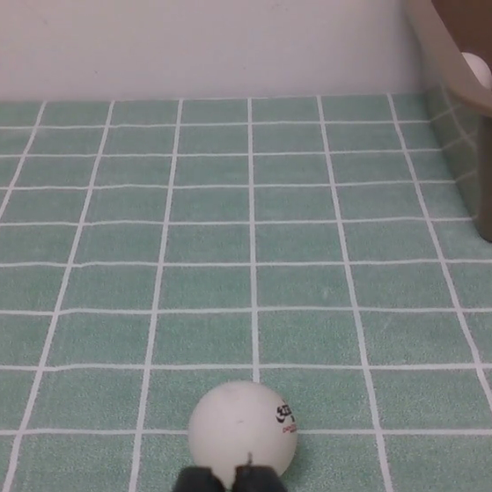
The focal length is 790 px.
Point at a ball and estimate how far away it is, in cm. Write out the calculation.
Location: (243, 419)
Edges: (189, 445), (294, 417)
Apparent size = √((294 - 189)² + (445 - 417)²) = 109 px
Physical size ≈ 3.8 cm
Depth = focal length × physical size / apparent size = 790 × 3.8 / 109 = 27.5 cm
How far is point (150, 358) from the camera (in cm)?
33.8
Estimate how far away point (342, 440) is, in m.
0.299
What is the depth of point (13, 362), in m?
0.339
